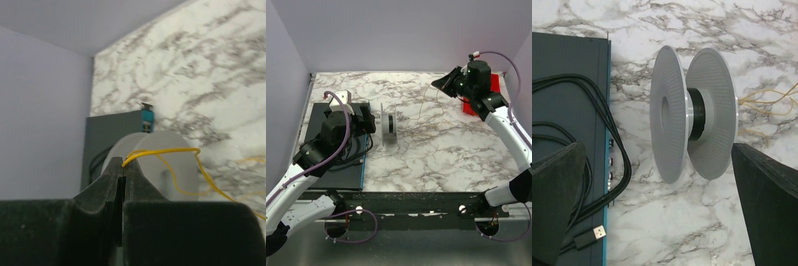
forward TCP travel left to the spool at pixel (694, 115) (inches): 6
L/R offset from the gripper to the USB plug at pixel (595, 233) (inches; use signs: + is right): -4
